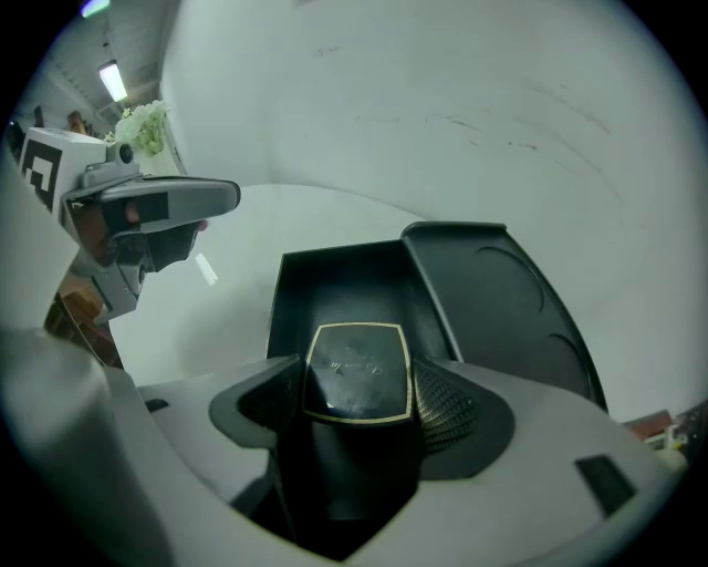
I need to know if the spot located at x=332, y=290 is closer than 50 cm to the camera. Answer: Yep.
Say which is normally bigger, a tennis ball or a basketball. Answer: A basketball is normally bigger than a tennis ball.
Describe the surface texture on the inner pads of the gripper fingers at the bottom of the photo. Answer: The pads have a fine, bumpy grid-like texture.
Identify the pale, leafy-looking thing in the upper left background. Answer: It looks like a bunch of white and pale green flowers.
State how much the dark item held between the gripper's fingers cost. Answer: Can't tell from the photo.
